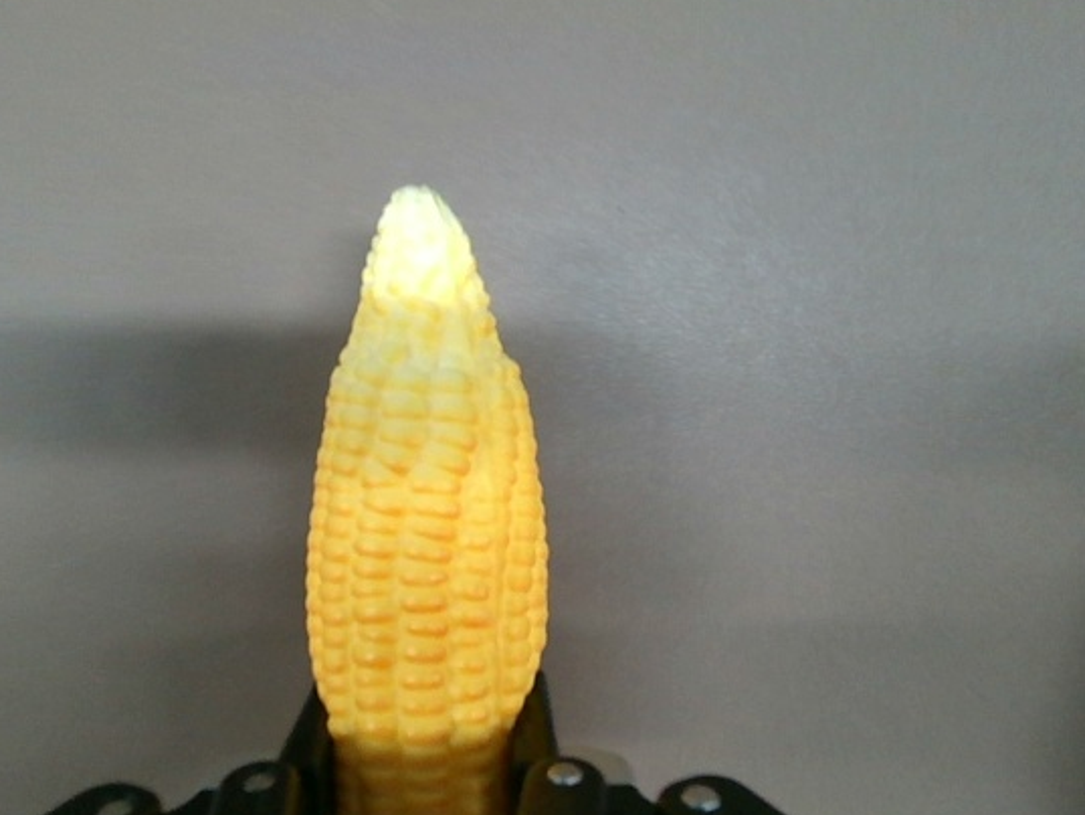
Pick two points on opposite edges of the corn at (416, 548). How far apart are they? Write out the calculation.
Actual span ≈ 4.2 cm
Edges: (308, 548), (546, 548)
Span in pixels = 546 − 308 = 238 px
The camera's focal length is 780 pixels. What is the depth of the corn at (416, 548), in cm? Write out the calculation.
Distance = focal length × actual span ÷ span in pixels = 780 × 4.2 ÷ 238 = 13.8 cm
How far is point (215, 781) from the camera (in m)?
0.194
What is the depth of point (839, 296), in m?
0.183
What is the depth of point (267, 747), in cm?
19.3
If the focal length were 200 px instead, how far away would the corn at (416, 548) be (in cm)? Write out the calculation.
Distance = focal length × actual span ÷ span in pixels = 200 × 4.2 ÷ 238 = 3.5 cm
